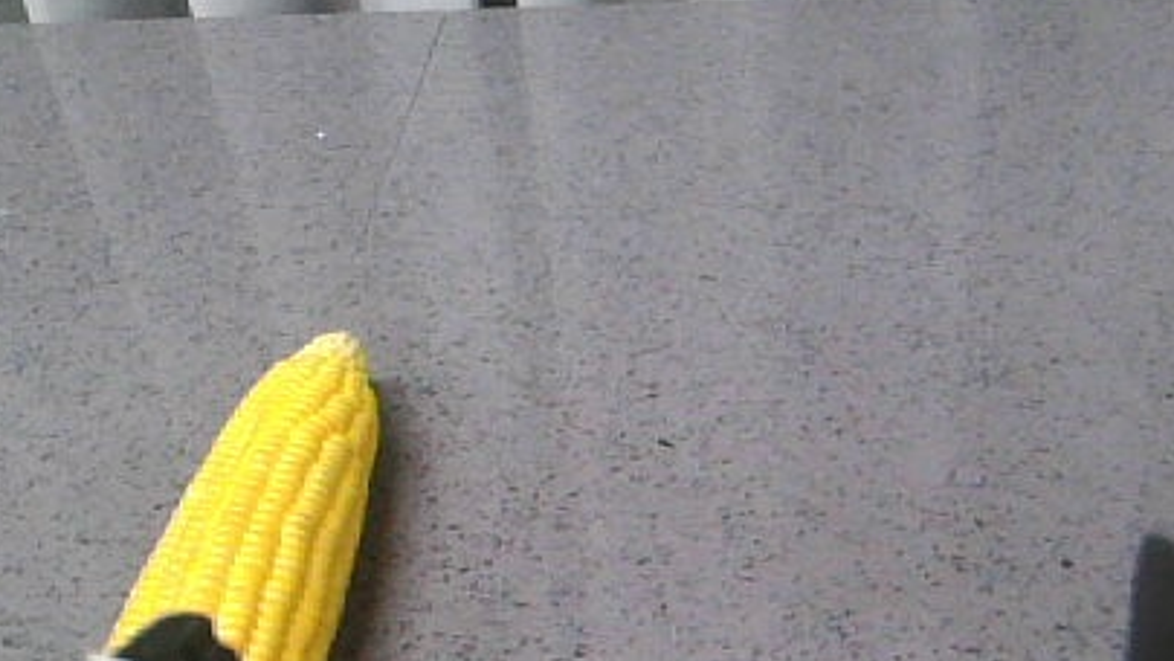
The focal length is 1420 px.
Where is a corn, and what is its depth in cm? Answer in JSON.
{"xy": [259, 543], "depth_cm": 35.6}
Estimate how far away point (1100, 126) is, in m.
0.608
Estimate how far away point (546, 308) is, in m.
0.516
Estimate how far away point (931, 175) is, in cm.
58.1
